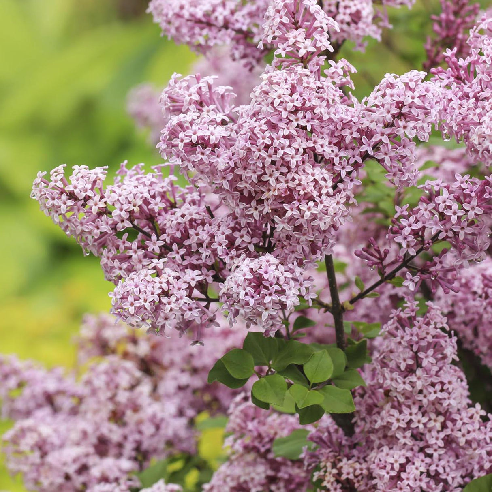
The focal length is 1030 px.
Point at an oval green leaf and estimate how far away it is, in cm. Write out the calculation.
Pixel: (337, 400)
Edges: (317, 390), (354, 409)
Apparent span = sqrt((354 - 317)^2 + (409 - 390)^2) = 42 px
Physical span ≈ 2.8 cm
Distance from the camera = focal length * physical span / apparent span = 1030 * 2.8 / 42 = 68.7 cm
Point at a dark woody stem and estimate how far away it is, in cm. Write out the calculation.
Pixel: (341, 340)
Edges: (329, 254), (348, 436)
Apparent span = sqrt((348 - 329)^2 + (436 - 254)^2) = 183 px
Physical span ≈ 13.4 cm
Distance from the camera = focal length * physical span / apparent span = 1030 * 13.4 / 183 = 75.4 cm
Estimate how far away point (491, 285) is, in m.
0.785
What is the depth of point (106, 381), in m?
0.977
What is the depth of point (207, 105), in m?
0.707
